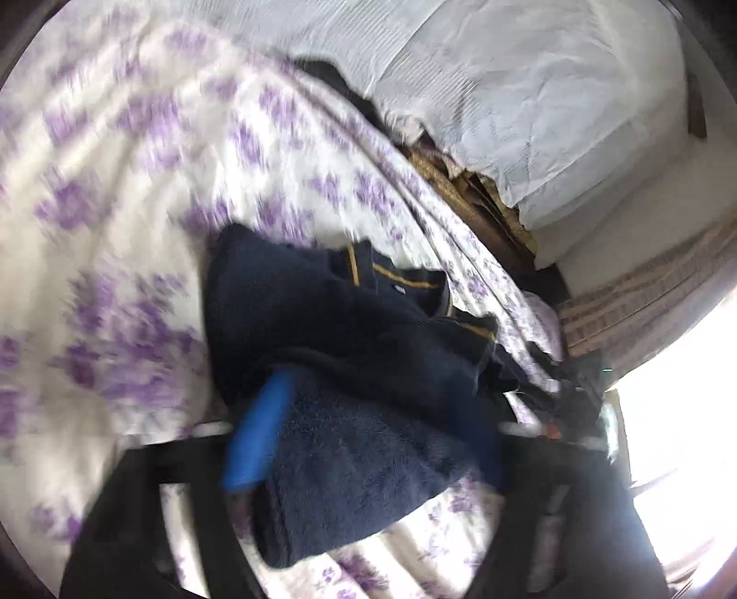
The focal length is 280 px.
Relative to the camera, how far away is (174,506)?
0.234 feet

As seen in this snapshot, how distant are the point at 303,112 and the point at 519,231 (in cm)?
71.9

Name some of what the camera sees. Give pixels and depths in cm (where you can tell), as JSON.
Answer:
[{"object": "dark navy knitted garment", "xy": [322, 314], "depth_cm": 16.7}, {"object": "purple-flowered bedsheet", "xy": [115, 207]}, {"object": "white cover", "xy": [506, 92], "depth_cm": 40.1}, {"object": "bright window", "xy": [681, 414]}]

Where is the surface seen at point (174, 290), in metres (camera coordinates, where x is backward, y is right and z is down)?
(-0.115, -0.093, -0.006)

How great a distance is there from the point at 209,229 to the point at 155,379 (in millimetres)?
91

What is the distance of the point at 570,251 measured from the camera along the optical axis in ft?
2.851

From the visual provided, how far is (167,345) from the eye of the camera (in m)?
0.104

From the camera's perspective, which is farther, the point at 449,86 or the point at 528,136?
the point at 528,136

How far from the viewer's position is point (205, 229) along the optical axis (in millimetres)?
142

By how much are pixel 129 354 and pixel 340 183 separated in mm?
265

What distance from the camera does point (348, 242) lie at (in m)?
0.266

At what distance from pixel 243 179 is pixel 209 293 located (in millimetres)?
106

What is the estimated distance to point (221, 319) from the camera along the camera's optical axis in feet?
0.422

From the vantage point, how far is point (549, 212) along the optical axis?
2.230 feet

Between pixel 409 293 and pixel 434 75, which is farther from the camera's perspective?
pixel 434 75

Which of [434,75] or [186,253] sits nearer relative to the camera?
[186,253]

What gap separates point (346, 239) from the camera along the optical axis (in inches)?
10.47

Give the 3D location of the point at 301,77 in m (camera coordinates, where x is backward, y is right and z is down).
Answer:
(-0.294, -0.088, -0.313)
